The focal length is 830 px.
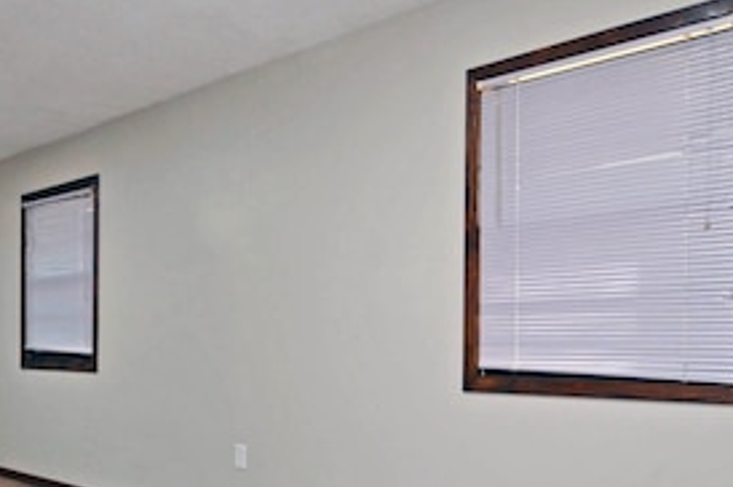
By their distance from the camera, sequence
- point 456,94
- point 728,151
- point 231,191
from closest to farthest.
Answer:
point 728,151 < point 456,94 < point 231,191

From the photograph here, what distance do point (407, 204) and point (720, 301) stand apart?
4.50 ft

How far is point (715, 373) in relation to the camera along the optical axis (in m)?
2.86

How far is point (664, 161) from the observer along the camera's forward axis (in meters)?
3.05

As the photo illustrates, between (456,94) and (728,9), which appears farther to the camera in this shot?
(456,94)

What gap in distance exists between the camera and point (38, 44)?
13.3ft

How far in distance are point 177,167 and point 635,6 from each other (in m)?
2.75

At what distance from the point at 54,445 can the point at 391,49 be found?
3755mm

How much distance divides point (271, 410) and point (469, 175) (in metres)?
1.61

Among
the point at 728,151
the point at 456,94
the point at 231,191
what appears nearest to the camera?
the point at 728,151

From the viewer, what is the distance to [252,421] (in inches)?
170

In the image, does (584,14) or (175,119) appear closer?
(584,14)

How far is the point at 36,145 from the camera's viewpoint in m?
6.09

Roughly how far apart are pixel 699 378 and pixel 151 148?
3515 millimetres

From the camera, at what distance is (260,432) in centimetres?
426

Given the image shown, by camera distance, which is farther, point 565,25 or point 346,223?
point 346,223

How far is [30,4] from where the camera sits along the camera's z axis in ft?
11.7

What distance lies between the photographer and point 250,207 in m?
4.49

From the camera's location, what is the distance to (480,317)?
11.3 ft

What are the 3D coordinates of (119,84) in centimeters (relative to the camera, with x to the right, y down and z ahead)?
(-143, -89, 473)

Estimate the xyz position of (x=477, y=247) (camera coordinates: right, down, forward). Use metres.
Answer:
(0.44, 0.03, 3.49)

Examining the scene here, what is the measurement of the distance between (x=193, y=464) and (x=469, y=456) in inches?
74.9

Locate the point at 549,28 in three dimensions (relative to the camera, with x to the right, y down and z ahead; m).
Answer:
(0.68, -0.80, 3.40)
